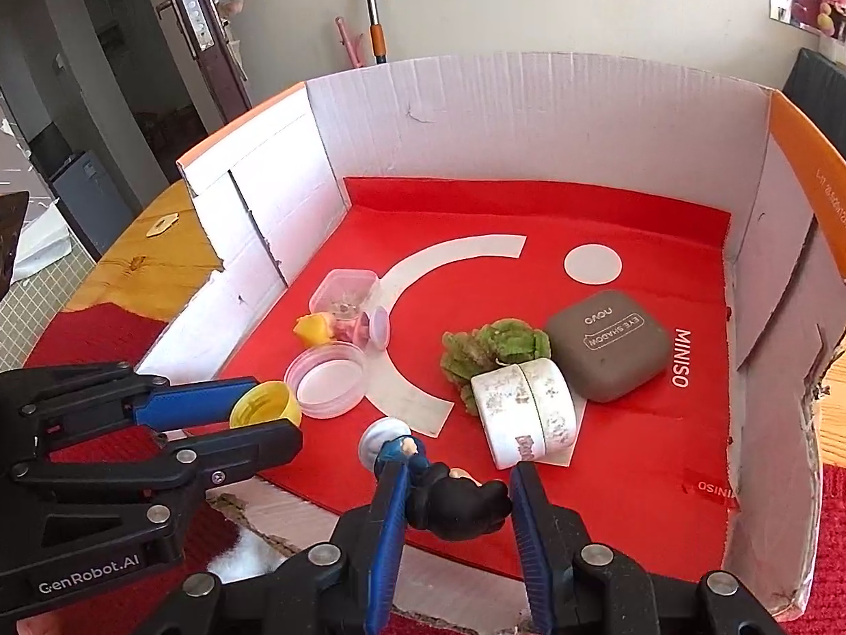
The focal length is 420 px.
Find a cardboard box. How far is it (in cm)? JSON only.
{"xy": [590, 119], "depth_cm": 19.0}
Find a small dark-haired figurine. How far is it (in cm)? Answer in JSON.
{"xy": [450, 505], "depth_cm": 10.8}
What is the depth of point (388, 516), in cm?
9.2
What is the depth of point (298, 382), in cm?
19.4
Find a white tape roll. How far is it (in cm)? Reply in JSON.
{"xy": [511, 425], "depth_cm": 13.8}
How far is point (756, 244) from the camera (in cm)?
17.1
